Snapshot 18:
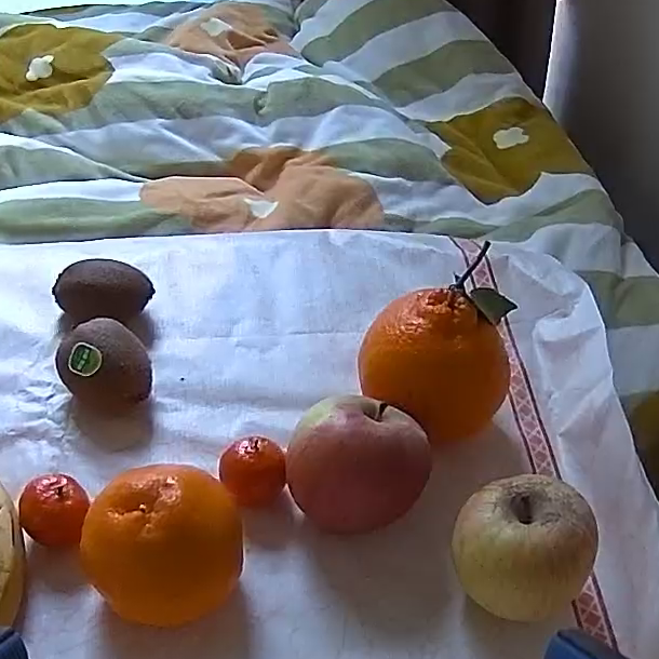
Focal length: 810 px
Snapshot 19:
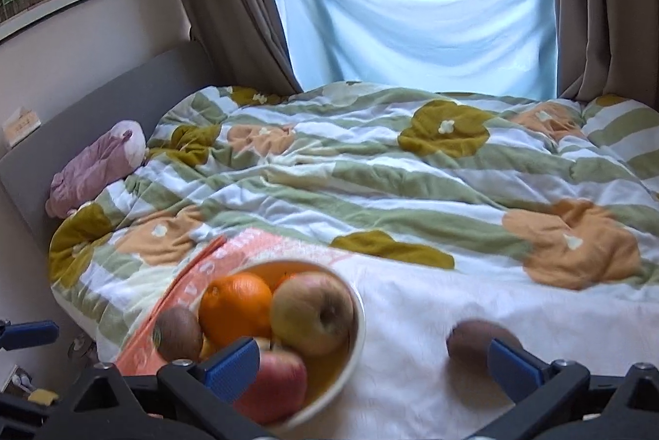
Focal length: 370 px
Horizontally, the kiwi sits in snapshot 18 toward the left.
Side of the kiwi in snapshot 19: left.
